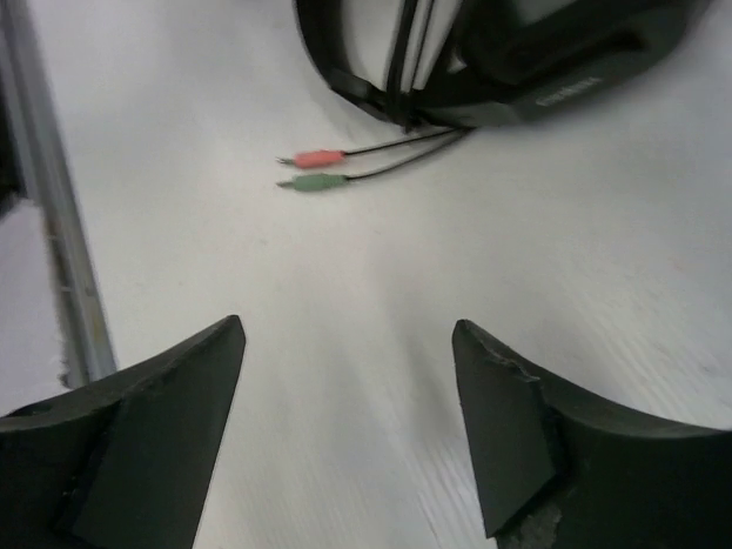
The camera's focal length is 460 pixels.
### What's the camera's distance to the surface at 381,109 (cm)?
approximately 23.0 cm

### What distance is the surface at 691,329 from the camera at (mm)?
approximately 172 mm

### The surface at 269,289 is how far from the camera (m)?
approximately 0.261 m

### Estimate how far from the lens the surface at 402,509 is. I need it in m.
approximately 0.206 m

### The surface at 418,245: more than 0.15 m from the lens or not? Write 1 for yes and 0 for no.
1

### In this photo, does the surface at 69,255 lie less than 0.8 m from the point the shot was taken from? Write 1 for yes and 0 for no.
1

